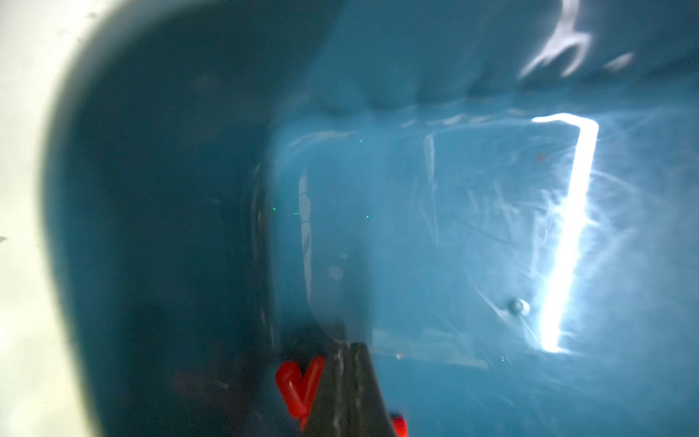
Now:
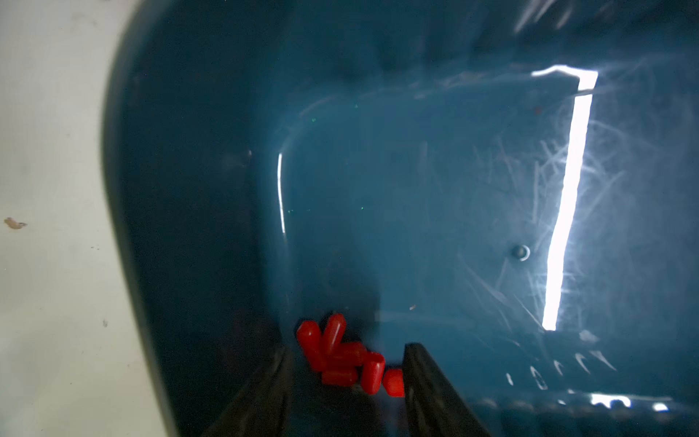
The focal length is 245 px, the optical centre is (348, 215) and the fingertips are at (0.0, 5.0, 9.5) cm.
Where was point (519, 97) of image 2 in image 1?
[520, 143]
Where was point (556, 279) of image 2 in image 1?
[553, 338]
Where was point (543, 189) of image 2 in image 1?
[543, 241]
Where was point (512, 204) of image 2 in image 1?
[510, 255]
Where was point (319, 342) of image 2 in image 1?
[299, 387]
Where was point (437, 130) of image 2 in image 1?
[430, 171]
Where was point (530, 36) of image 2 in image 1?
[534, 82]
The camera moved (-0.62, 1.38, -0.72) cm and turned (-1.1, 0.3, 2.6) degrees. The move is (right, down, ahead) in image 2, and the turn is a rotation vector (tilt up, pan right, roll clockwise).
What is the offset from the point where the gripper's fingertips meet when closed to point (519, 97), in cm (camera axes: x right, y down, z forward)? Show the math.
Match in image 1: (520, 143)
Lens distortion: small
Without the rotation = (520, 143) rotated by (1.1, -0.3, -2.6) degrees = (516, 130)
Shift in y = 130 − 97 = 33 px
Pixels from centre = 130 − 215 = -85 px
Depth = (focal length × move down − pixels from centre × move ahead) / shift = (245 × 1.38 − (-85) × (-0.72)) / 33 = (338.1 − 61.2) / 33 = 276.9 / 33 = 8.4 cm
Right of the camera ≈ 5.9 cm
Down from the camera ≈ -3.8 cm
From the fingertips = (right, down, depth) − fingertips = (5.9, -3.8, 8.4) − (0.0, 5.0, 9.5) = (5.9, -8.8, -1.1) cm
Would closing now pinch that exact spot? no
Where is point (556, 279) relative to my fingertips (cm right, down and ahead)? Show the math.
Match in image 1: (553, 338)
Lens distortion: small
Without the rotation = (553, 338) rotated by (1.1, -0.3, -2.6) degrees = (554, 322)
Shift in y = 322 − 279 = 43 px
Pixels from centre = 322 − 215 = 107 px
Depth = (focal length × move down − pixels from centre × move ahead) / shift = (245 × 1.38 − 107 × (-0.72)) / 43 = (338.1 − (-77.04)) / 43 = 415.14 / 43 = 9.7 cm
Right of the camera = (x − centre x) × depth / focal length = (556 − 348) × 9.7 / 245 = 8.2 cm
Down from the camera = (y − centre y) × depth / focal length = (279 − 215) × 9.7 / 245 = 2.5 cm
From the fingertips = (right, down, depth) − fingertips = (8.2, 2.5, 9.7) − (0.0, 5.0, 9.5) = (8.2, -2.5, 0.2) cm
Would closing now pinch that exact spot? no
